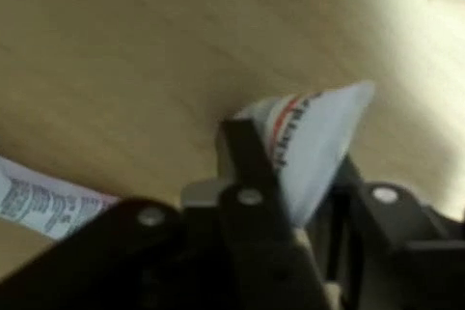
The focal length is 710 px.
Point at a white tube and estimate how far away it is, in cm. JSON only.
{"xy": [6, 189], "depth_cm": 19.2}
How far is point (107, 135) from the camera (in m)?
0.20
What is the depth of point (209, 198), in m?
0.14
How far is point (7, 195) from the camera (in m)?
0.19
